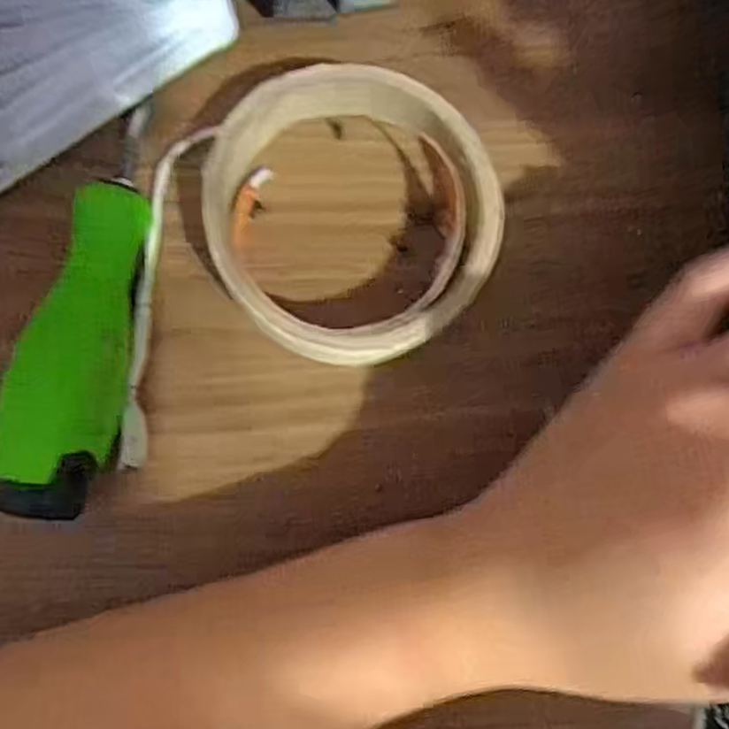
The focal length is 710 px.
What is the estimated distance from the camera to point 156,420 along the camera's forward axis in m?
0.21

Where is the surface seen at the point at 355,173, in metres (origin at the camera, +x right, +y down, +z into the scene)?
(-0.003, -0.063, 0.233)

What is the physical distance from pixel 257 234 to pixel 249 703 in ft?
0.44

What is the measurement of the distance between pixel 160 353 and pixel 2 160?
7.0 centimetres

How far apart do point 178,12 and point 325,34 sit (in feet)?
0.17

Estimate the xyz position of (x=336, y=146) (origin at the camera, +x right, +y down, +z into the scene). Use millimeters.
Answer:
(-9, -72, 234)

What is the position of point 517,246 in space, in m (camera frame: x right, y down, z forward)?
(0.050, -0.039, 0.232)

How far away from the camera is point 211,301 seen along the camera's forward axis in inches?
8.84

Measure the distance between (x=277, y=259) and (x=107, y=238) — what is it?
5.1cm

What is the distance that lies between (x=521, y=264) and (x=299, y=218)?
0.07m

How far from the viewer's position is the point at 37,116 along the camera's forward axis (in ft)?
0.67

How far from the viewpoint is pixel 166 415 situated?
21.3cm

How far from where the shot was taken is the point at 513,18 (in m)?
0.24

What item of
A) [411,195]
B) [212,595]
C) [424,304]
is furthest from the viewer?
[411,195]

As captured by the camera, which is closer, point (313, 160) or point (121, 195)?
point (121, 195)

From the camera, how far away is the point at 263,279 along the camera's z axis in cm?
22.3

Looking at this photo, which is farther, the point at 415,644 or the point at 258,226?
the point at 258,226

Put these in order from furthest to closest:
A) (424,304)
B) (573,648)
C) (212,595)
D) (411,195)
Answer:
(411,195) > (424,304) > (212,595) > (573,648)

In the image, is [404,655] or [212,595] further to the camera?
[212,595]

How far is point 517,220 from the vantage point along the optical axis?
235 mm

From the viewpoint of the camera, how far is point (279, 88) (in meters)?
0.21

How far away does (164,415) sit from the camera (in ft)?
0.70

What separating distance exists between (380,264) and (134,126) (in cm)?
8.7
